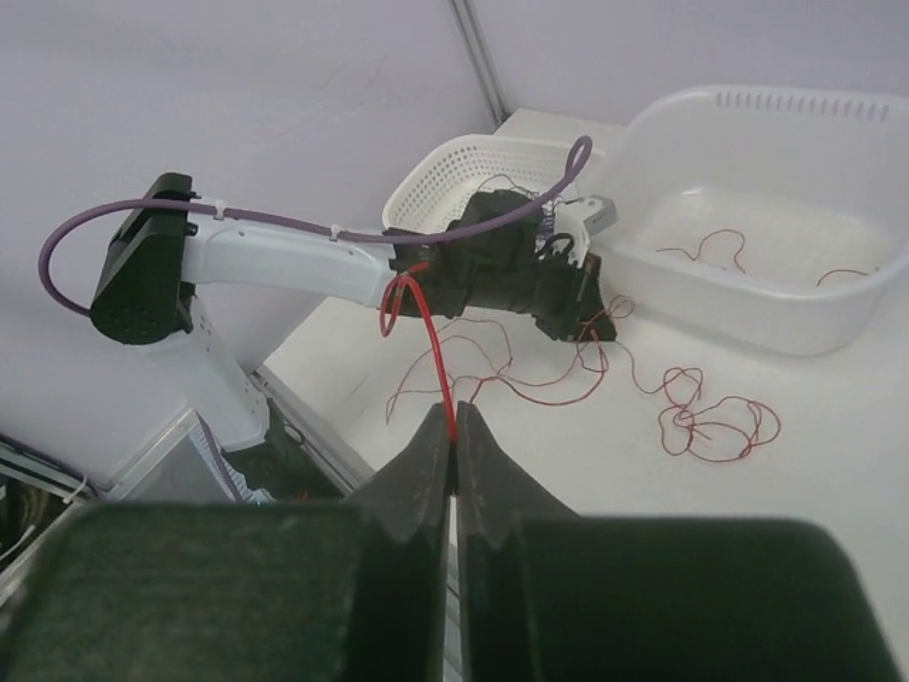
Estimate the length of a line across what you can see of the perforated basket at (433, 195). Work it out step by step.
Real size ≈ 28.8 cm
Opposite edges: (384, 210), (552, 143)
Size in pixels = √((552 − 384)² + (210 − 143)²) = 181 px
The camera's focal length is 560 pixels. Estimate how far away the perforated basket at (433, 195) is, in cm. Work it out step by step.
Depth = focal length × real size / size in pixels = 560 × 28.8 / 181 = 89.1 cm
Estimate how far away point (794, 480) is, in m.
0.545
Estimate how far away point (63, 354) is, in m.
0.786
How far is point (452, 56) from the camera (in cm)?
102.1
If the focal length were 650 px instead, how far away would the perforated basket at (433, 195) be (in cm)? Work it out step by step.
Depth = focal length × real size / size in pixels = 650 × 28.8 / 181 = 103.4 cm
